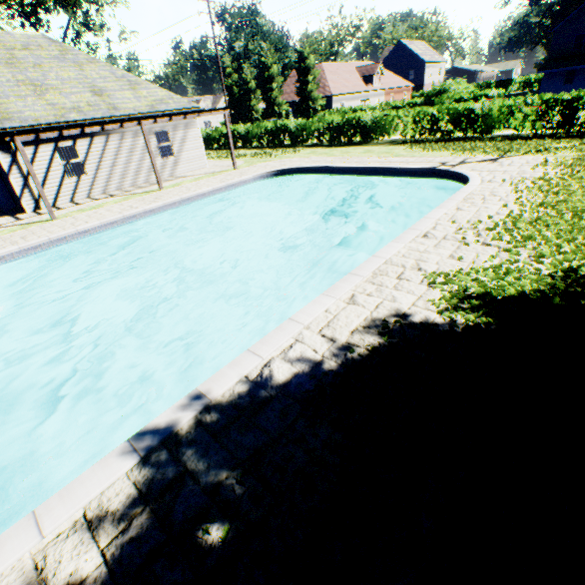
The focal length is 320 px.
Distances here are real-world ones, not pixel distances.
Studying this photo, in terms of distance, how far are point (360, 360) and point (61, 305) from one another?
11379 millimetres

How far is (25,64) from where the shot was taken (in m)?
14.8

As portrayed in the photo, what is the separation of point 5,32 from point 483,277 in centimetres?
2403

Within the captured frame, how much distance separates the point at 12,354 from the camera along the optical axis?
863 centimetres

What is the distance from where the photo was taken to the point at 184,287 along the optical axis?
11.7 m

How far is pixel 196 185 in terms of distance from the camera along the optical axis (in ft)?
50.5

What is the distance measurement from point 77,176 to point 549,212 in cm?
1890

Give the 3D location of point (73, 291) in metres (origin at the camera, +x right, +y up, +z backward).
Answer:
(-7.81, 0.07, -11.11)

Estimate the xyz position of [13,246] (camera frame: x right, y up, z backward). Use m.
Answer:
(-8.76, 1.47, -9.68)

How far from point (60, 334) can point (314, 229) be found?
39.3ft

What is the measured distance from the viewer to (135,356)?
8.21m

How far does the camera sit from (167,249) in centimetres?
1340

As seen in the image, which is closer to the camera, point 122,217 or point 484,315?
point 484,315

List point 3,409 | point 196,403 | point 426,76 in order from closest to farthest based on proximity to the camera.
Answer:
point 196,403 < point 3,409 < point 426,76

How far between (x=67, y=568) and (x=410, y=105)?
137ft

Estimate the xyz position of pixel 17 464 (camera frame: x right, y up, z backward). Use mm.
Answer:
(-4953, -3090, -5667)

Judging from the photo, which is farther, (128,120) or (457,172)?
(128,120)

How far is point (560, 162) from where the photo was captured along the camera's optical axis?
1102cm

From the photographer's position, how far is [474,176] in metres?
10.7

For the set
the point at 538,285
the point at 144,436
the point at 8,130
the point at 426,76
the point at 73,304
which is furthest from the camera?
the point at 426,76

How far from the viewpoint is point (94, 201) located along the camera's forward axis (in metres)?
14.8

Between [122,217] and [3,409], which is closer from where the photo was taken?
[3,409]

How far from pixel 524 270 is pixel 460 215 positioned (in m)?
3.03
